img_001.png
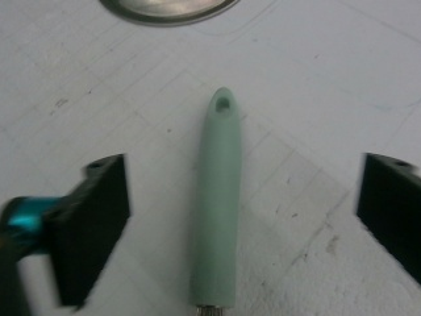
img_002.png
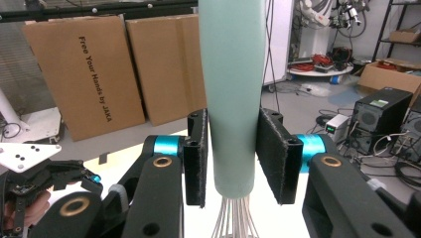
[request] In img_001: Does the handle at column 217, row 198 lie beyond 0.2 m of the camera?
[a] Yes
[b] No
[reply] b
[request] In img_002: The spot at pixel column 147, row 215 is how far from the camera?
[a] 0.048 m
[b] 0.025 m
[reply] a
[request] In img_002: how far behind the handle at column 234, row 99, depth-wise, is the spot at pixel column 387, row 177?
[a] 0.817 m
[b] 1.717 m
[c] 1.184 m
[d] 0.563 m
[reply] c
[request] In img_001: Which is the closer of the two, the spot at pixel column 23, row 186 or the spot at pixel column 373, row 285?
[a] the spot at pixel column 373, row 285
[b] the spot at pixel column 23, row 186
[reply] a
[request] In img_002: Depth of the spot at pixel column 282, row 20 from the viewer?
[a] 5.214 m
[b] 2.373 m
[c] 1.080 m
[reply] b
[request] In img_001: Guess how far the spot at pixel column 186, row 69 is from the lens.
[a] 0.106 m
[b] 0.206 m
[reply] b
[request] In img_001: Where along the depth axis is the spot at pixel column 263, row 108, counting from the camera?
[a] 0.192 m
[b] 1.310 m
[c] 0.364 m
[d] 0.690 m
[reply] a
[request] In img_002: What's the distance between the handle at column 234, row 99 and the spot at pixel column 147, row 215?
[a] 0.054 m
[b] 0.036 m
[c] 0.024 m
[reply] a
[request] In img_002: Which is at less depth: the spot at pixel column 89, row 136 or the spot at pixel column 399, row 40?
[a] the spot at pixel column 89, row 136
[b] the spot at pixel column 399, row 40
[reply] a
